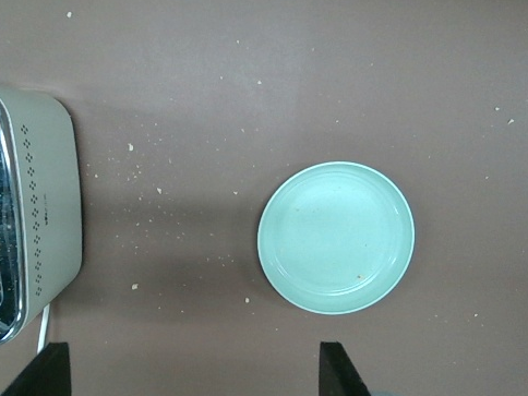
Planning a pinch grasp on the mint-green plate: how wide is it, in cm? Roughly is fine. 20 centimeters
